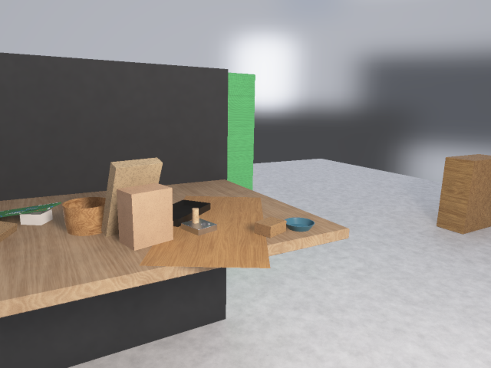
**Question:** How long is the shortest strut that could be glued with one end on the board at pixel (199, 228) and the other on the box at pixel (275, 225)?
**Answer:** Approximately 0.098 metres

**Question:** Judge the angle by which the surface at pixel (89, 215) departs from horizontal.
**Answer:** Approximately 88°

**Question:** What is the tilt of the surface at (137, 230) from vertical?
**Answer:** Approximately 0°

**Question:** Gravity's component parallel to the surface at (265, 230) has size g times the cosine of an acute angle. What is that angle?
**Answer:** Approximately 1°

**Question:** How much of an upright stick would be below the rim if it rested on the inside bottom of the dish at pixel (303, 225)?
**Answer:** Approximately 0.015 metres

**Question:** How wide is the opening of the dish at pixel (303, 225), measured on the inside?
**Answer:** Approximately 0.078 metres

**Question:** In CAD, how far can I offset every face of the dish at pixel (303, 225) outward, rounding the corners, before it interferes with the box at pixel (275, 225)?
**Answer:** Approximately 0.009 metres

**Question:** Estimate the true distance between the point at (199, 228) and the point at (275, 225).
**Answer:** Approximately 0.191 metres

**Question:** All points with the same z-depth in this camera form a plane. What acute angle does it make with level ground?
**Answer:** Approximately 78°

